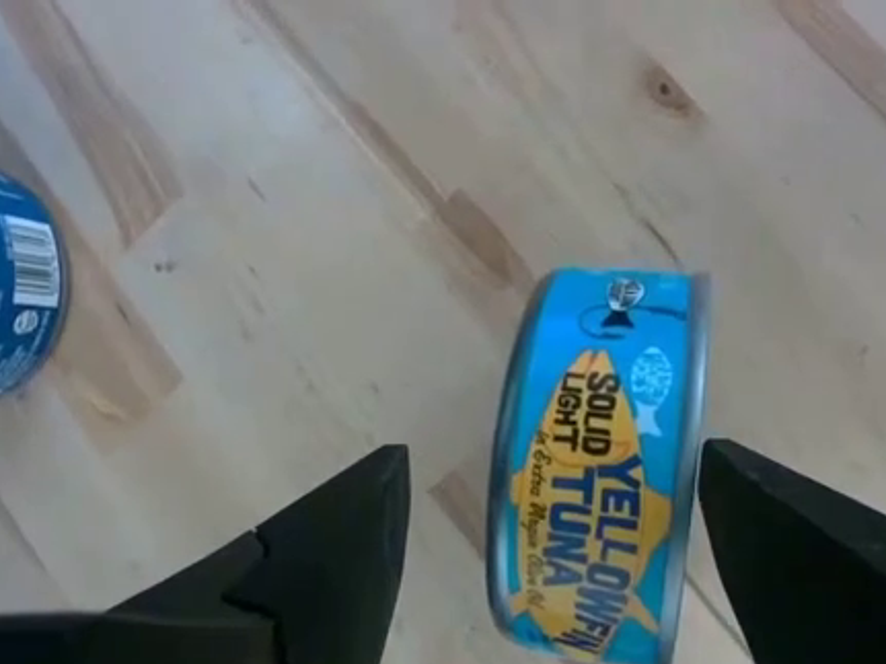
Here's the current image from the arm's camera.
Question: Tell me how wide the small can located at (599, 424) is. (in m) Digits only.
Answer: 0.034

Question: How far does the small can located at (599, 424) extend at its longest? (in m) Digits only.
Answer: 0.073

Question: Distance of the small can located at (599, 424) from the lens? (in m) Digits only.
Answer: 0.111

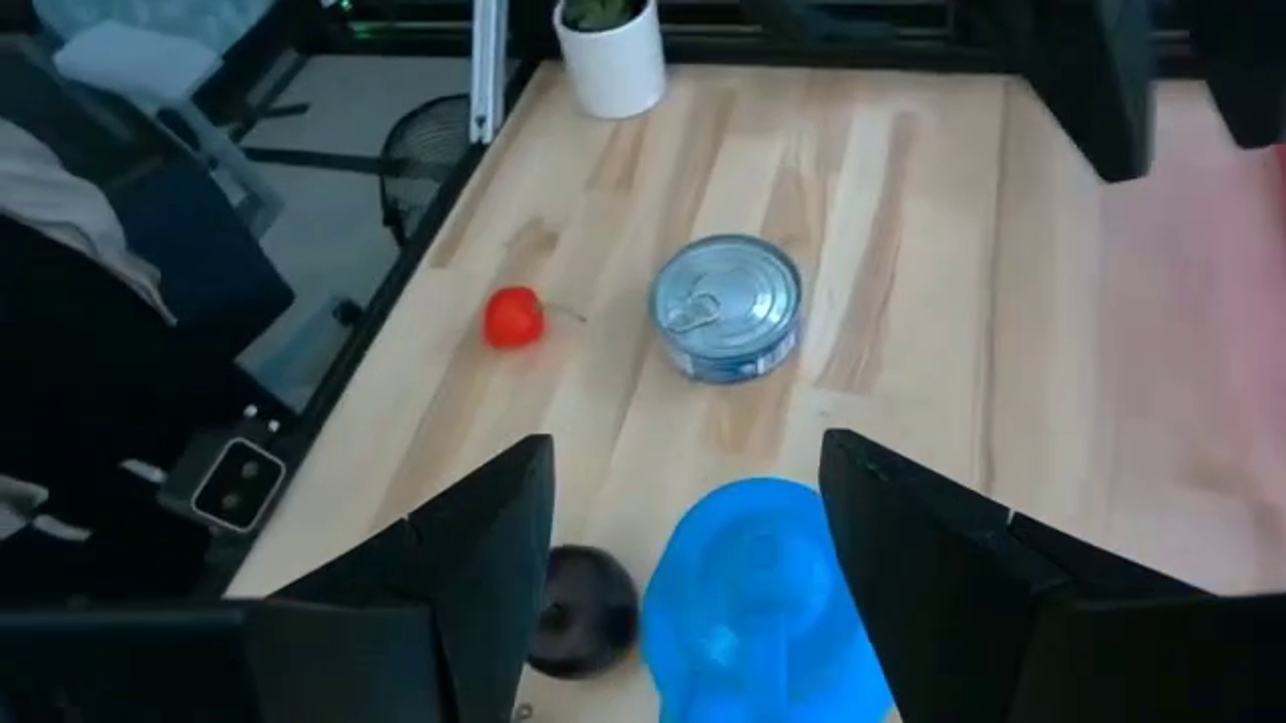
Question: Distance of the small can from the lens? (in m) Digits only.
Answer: 0.371

